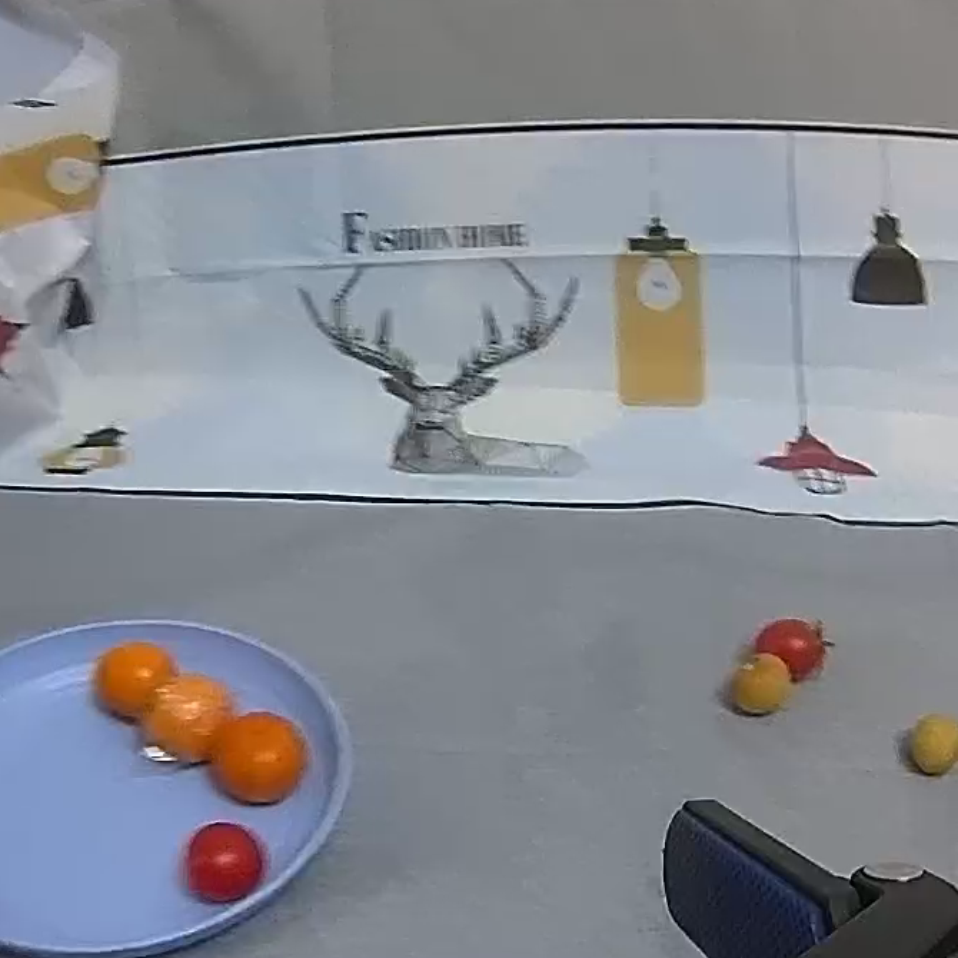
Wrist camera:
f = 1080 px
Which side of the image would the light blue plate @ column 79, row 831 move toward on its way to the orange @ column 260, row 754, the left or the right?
Right
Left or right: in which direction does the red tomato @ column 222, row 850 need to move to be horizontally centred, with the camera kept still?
Right
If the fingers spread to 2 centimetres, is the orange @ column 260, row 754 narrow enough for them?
No
